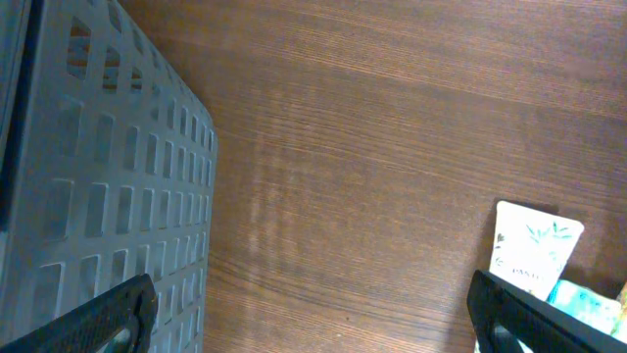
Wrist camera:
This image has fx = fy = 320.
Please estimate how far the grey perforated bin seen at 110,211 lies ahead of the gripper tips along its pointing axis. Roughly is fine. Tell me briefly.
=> 7 cm ahead.
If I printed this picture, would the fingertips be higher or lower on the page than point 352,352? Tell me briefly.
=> In the picture, the fingertips appear higher than point 352,352.
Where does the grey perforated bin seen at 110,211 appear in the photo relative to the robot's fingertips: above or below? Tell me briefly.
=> In the photo, the grey perforated bin seen at 110,211 is above the robot's fingertips.
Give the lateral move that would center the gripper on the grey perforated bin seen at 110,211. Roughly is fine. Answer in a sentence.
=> My estimate is 11 cm to the left.
